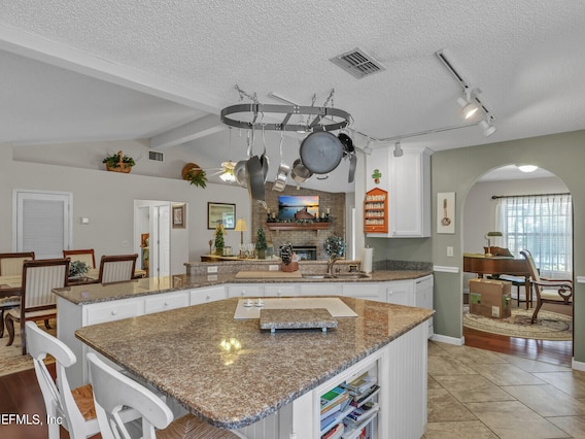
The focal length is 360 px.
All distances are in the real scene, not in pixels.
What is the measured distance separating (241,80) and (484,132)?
1.93 metres

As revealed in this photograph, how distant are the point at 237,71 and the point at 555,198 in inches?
268

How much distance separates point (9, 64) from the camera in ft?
7.86

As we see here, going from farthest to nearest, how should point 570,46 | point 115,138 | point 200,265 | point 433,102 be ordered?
point 115,138 → point 200,265 → point 433,102 → point 570,46

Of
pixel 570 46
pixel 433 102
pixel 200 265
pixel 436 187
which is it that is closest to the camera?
pixel 570 46

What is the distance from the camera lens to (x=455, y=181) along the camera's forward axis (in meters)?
4.32

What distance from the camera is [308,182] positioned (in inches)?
364

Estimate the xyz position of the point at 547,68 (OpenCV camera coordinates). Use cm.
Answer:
(155, -92, 222)

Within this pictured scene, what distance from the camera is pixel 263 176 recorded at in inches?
83.9

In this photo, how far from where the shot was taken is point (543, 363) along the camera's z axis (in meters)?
3.67

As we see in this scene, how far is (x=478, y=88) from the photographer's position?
2465 mm

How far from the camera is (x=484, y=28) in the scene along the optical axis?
177cm

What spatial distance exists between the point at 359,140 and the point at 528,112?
5.24ft

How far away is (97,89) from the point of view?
3.22 m

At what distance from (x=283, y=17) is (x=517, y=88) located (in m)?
1.82

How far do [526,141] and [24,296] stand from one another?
5.44 meters

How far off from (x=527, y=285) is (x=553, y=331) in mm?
1193

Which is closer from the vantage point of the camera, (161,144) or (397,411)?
(397,411)

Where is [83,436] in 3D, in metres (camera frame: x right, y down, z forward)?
(-0.77, 0.80, 1.28)

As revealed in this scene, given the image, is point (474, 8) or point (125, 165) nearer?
point (474, 8)

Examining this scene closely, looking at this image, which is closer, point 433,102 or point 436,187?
point 433,102

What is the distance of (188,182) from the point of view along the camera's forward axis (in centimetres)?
736

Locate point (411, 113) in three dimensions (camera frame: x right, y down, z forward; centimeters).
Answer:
(102, -91, 310)
